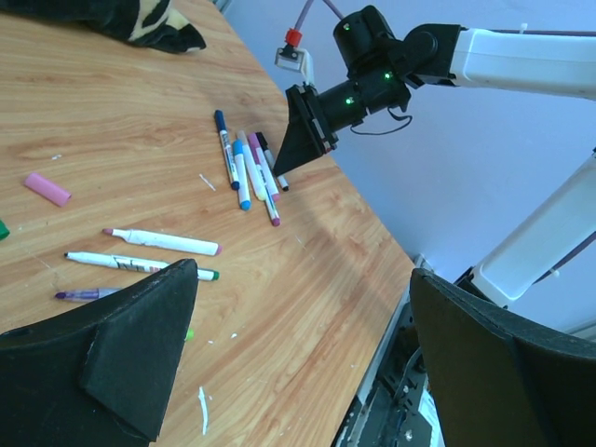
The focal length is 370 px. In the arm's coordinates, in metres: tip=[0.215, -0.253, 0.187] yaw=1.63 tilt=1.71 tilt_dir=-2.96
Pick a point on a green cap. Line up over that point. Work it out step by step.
Green cap: at (5, 232)
Where the gripper would land: (124, 411)
Offset right in the picture: about -0.121 m
Offset up in the picture: about 0.074 m
Picture right, in the arm's axes = (cos(yaw), sin(yaw)) = (cos(1.63), sin(1.63)) = (-0.059, 0.998)
Picture up, in the arm's axes = (-sin(yaw), cos(yaw)) = (-0.998, -0.059)
Move = offset right * picture right + offset up * picture up = -0.121 * (-0.059, 0.998) + 0.074 * (-0.998, -0.059) = (-0.067, -0.125) m
New position = tip + move = (0.215, -0.253) + (-0.067, -0.125) = (0.148, -0.378) m
Length of the move = sqrt((-0.067)^2 + (-0.125)^2) = 0.142 m
Lined up already (within 0.02 m)? 0.142 >= 0.02, so no
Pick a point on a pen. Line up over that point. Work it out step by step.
Pen: at (115, 261)
Where the gripper would land: (124, 411)
Offset right in the picture: about -0.053 m
Offset up in the picture: about 0.094 m
Picture right, in the arm's axes = (cos(yaw), sin(yaw)) = (cos(1.63), sin(1.63)) = (-0.059, 0.998)
Picture up, in the arm's axes = (-sin(yaw), cos(yaw)) = (-0.998, -0.059)
Move = offset right * picture right + offset up * picture up = -0.053 * (-0.059, 0.998) + 0.094 * (-0.998, -0.059) = (-0.091, -0.058) m
New position = tip + move = (0.215, -0.253) + (-0.091, -0.058) = (0.124, -0.311) m
Length of the move = sqrt((-0.091)^2 + (-0.058)^2) = 0.108 m
Lined up already (within 0.02 m)? 0.108 >= 0.02, so no
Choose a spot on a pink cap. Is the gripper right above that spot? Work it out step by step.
Pink cap: at (47, 188)
Where the gripper would land: (124, 411)
Offset right in the picture: about -0.122 m
Offset up in the picture: about 0.125 m
Picture right, in the arm's axes = (cos(yaw), sin(yaw)) = (cos(1.63), sin(1.63)) = (-0.059, 0.998)
Picture up, in the arm's axes = (-sin(yaw), cos(yaw)) = (-0.998, -0.059)
Move = offset right * picture right + offset up * picture up = -0.122 * (-0.059, 0.998) + 0.125 * (-0.998, -0.059) = (-0.118, -0.129) m
New position = tip + move = (0.215, -0.253) + (-0.118, -0.129) = (0.097, -0.382) m
Length of the move = sqrt((-0.118)^2 + (-0.129)^2) = 0.175 m
Lined up (within 0.02 m)? 0.175 >= 0.02, so no
